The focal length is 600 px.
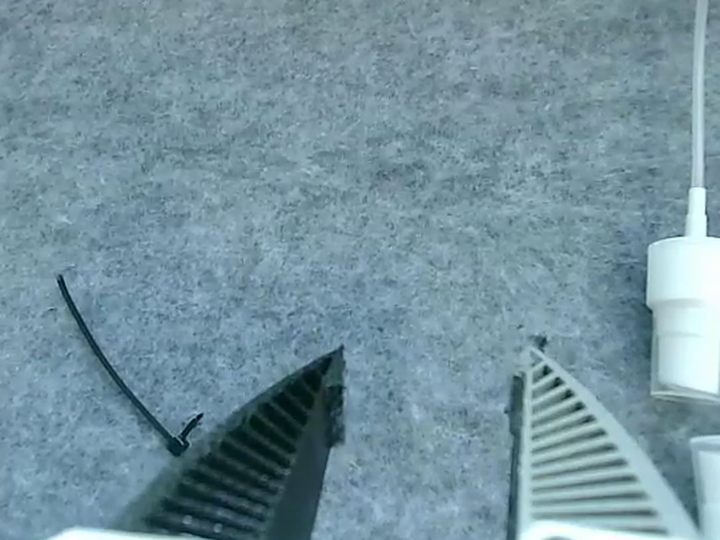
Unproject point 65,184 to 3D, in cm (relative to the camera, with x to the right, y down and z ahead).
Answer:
(-10.2, -3.0, 21.0)

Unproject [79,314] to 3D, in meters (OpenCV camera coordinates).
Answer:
(-0.089, 0.014, 0.192)

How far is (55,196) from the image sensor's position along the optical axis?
0.21 m

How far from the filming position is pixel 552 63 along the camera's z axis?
0.20 metres

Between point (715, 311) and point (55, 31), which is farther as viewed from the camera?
point (55, 31)

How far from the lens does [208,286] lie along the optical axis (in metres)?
0.19

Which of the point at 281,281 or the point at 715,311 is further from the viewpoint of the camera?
the point at 281,281

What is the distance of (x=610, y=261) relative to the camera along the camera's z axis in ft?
0.57

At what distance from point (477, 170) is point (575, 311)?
0.05 meters

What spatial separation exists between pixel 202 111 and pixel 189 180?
0.088 ft

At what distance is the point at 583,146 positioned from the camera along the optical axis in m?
0.19

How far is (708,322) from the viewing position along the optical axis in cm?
14.9

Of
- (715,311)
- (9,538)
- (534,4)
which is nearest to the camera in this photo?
(715,311)

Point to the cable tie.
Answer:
(113,369)

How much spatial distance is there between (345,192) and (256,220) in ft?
0.10

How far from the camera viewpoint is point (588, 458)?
3.60 inches

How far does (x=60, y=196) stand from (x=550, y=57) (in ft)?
0.56

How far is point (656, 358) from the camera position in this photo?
0.517 feet
